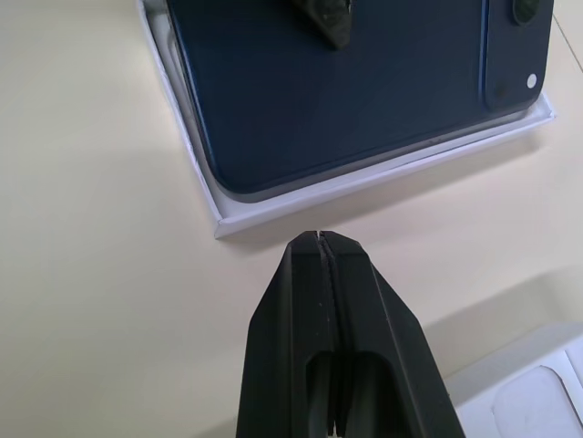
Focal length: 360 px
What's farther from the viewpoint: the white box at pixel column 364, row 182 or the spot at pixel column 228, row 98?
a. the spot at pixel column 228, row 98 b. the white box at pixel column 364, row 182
b
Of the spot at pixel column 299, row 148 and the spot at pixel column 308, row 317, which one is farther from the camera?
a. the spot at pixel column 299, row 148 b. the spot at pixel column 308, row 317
a
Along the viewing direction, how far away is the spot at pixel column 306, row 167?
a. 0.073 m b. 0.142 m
b
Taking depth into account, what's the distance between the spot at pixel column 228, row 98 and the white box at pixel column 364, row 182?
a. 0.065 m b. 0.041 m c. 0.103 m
a
